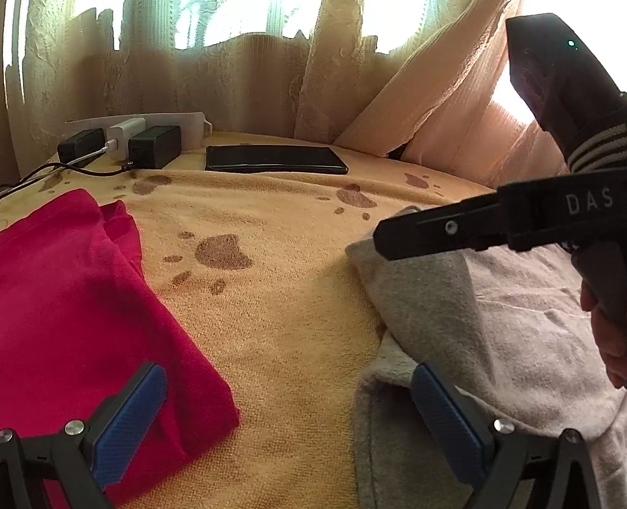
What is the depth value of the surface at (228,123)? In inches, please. around 15.5 inches
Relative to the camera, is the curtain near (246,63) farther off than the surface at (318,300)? yes
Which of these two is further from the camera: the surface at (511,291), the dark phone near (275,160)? the dark phone near (275,160)
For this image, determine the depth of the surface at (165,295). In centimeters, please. around 16.0 centimeters
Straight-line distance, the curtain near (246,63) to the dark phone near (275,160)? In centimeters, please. around 17.2 centimeters
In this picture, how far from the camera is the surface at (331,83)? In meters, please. around 0.341 meters
